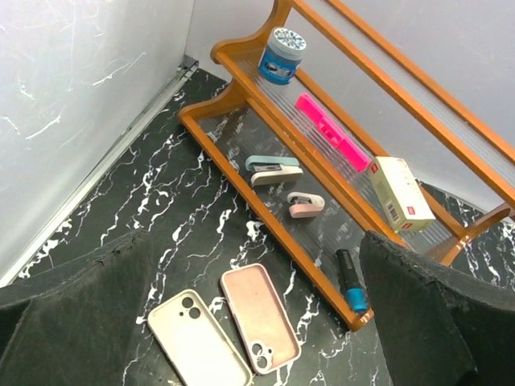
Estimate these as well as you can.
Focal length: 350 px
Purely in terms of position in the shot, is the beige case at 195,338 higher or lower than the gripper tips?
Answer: In the shot, the beige case at 195,338 appears lower than the gripper tips.
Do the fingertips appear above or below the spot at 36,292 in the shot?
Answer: In the shot, the fingertips are above the spot at 36,292.
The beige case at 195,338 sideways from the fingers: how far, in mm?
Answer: Just about 84 millimetres left.
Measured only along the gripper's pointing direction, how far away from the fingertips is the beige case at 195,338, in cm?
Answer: 7 centimetres ahead.
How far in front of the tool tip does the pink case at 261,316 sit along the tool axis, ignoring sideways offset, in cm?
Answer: Looks like 11 centimetres.
